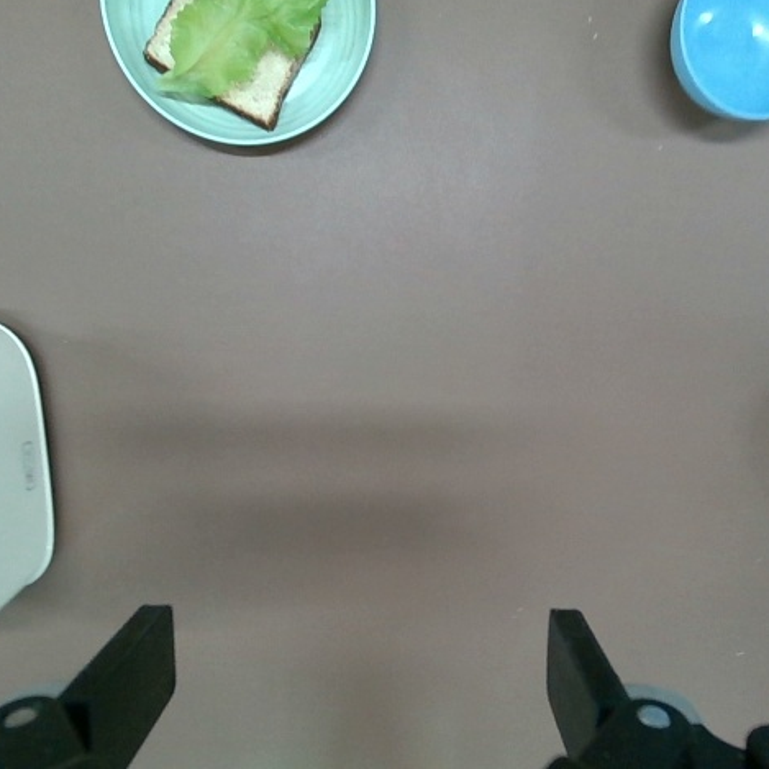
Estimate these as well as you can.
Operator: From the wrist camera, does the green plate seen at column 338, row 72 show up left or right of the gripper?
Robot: Left
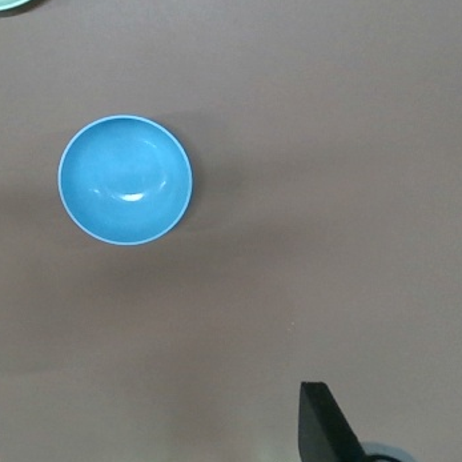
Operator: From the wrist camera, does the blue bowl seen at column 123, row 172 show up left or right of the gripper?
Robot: Left
